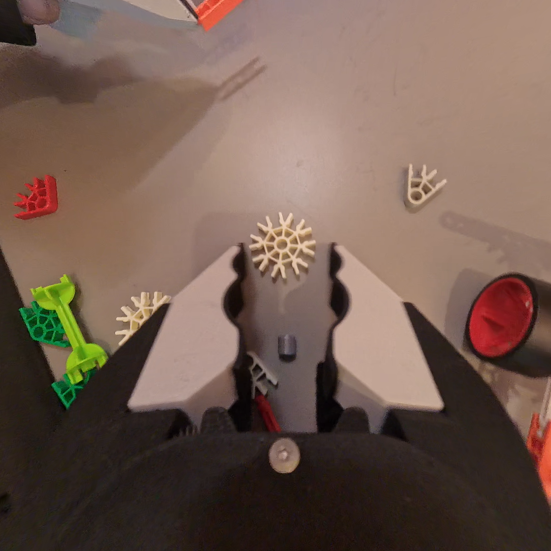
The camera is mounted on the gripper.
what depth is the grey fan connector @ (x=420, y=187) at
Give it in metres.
0.147 m
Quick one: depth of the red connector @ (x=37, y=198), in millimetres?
177 mm
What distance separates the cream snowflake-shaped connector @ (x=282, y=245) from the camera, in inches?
6.2 in
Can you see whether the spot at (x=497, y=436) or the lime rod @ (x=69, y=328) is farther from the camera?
the lime rod @ (x=69, y=328)
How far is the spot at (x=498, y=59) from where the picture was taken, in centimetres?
15.5 cm
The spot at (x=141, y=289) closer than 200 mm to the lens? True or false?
true
